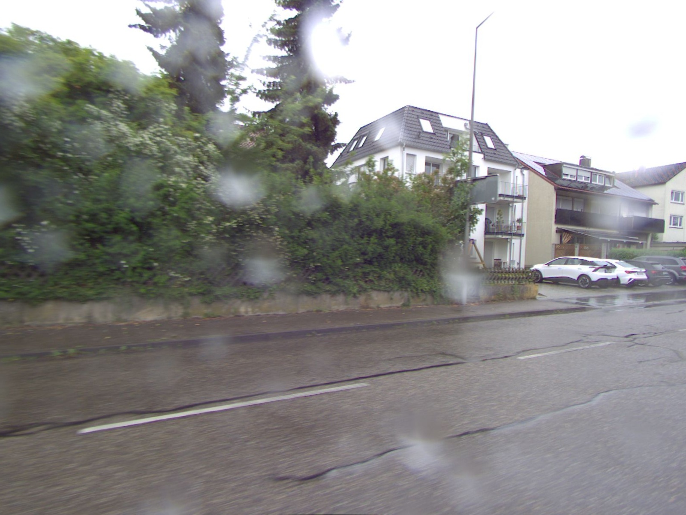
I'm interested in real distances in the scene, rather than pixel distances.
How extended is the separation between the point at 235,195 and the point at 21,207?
394 centimetres

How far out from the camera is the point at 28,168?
24.7ft

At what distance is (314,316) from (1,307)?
628 centimetres

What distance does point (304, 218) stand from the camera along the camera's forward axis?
420 inches

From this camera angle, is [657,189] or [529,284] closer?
[529,284]

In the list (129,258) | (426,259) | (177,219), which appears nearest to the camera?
(129,258)

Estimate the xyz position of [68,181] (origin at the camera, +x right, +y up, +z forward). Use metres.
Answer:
(-5.17, 1.38, 7.85)

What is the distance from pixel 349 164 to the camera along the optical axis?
10571 millimetres

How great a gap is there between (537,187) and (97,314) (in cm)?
3640

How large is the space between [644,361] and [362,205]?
6.99 m

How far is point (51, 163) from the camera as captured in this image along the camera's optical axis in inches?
313

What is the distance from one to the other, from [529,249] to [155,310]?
34989 mm

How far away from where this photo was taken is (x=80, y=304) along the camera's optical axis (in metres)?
8.01

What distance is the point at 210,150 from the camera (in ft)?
28.2

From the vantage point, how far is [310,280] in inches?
423

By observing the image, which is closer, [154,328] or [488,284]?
[154,328]

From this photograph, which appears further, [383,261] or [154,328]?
[383,261]

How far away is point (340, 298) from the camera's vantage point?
1114cm

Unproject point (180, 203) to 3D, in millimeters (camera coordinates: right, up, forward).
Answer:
(-3425, 1097, 8825)

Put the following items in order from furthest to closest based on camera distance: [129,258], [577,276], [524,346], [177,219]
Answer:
1. [577,276]
2. [177,219]
3. [129,258]
4. [524,346]

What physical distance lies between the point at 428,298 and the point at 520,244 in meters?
28.4

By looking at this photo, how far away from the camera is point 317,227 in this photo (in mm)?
10617

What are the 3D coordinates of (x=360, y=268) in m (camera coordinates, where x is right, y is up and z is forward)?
(0.48, -0.29, 11.52)
